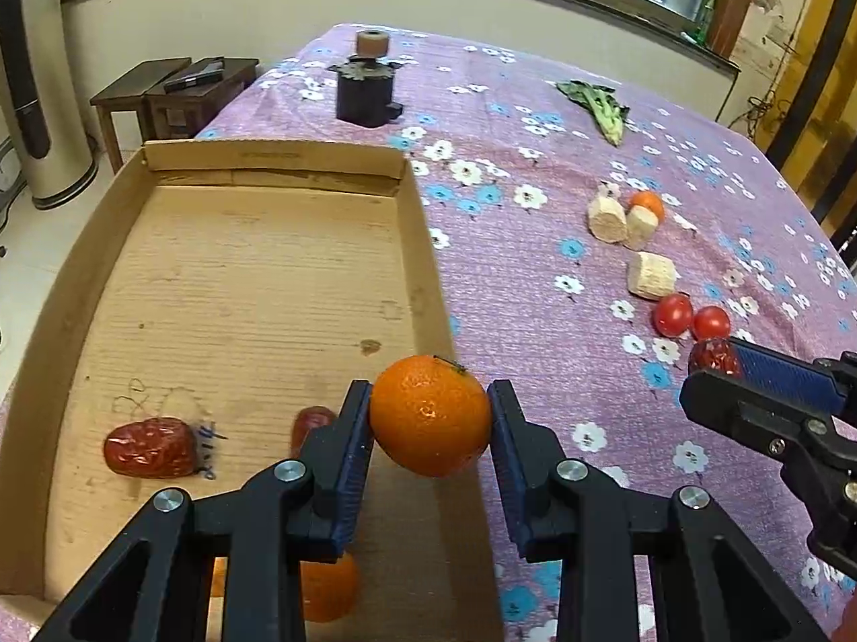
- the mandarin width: 31 mm
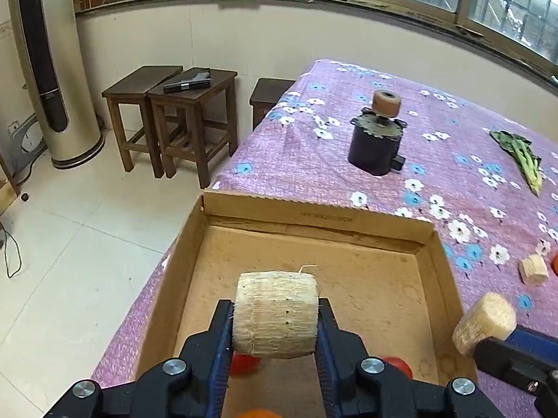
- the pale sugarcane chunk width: 29 mm
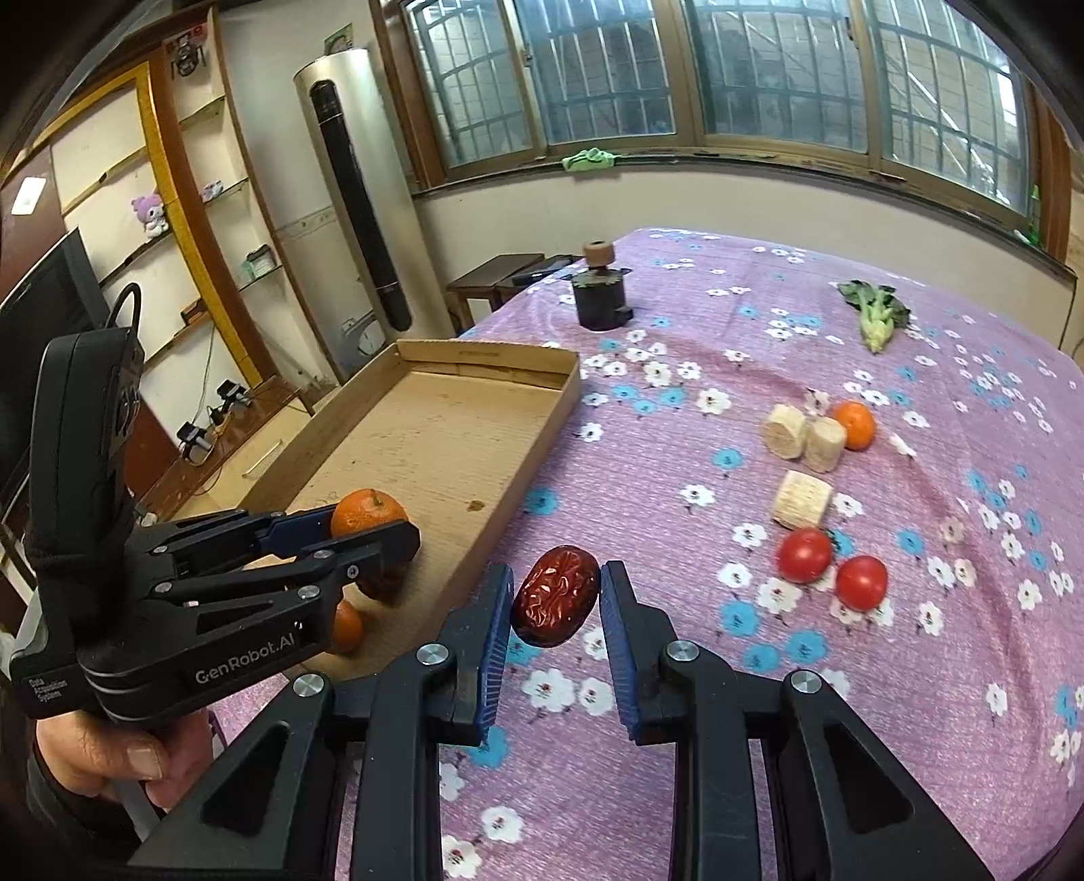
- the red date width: 21 mm
